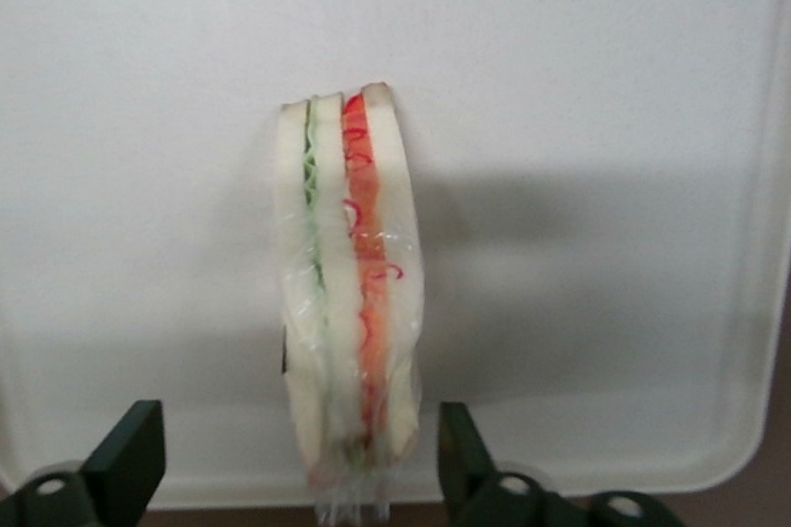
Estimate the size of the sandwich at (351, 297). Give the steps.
Real span ≈ 15.4 cm
Edge pixels: (340, 95), (363, 499)
Apparent span = sqrt((363 - 340)^2 + (499 - 95)^2) = 405 px
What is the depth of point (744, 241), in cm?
24.5
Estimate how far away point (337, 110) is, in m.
0.229
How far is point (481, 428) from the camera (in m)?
0.275
